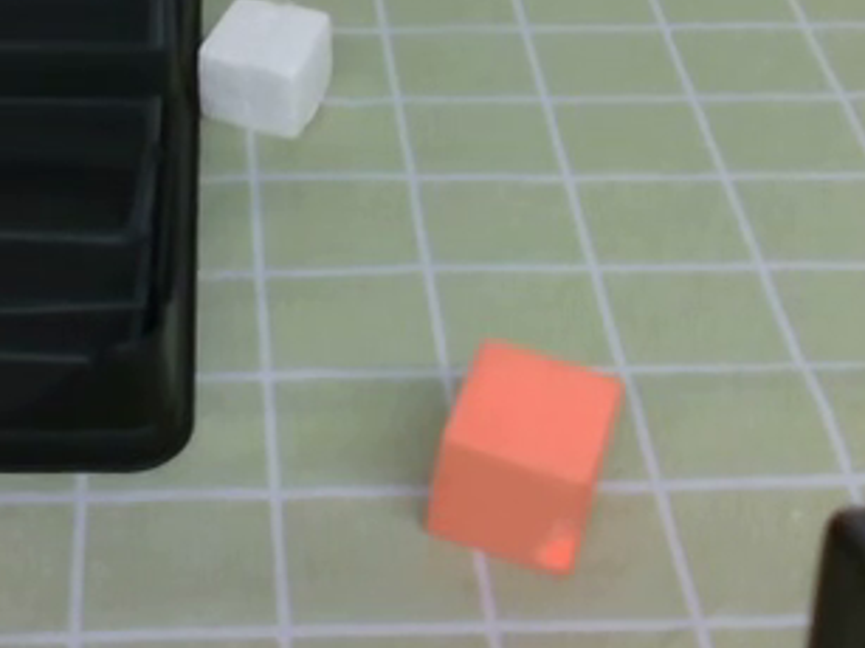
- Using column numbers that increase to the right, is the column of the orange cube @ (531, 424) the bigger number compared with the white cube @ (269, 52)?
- Yes.
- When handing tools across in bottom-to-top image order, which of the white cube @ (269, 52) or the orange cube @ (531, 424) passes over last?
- The white cube.
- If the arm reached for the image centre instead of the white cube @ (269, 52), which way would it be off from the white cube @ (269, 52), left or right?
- Right.
